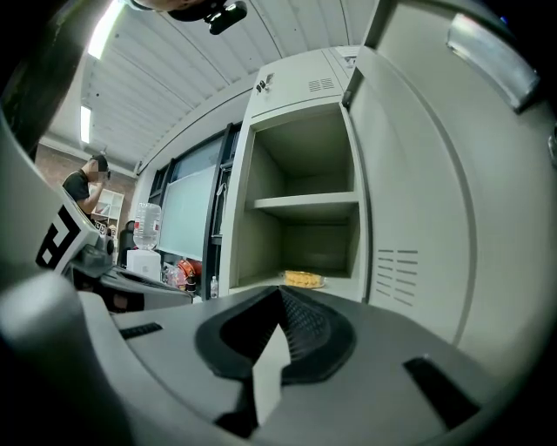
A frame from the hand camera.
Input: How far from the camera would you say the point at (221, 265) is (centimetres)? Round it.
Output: 26 centimeters
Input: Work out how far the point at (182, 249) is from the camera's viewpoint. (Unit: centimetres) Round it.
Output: 157 centimeters
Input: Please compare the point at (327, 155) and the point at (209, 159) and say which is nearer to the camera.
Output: the point at (327, 155)
